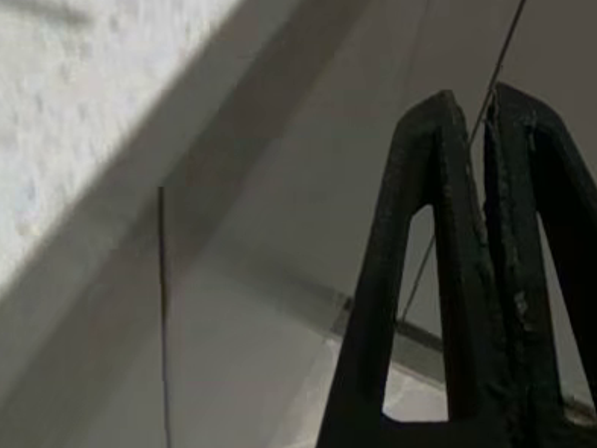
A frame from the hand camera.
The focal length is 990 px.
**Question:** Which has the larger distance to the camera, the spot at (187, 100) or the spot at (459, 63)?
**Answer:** the spot at (459, 63)

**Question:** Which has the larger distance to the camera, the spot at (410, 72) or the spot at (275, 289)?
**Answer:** the spot at (410, 72)

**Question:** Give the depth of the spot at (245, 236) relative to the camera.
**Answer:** 50.8 cm

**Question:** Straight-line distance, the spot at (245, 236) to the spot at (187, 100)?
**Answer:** 23.3 cm

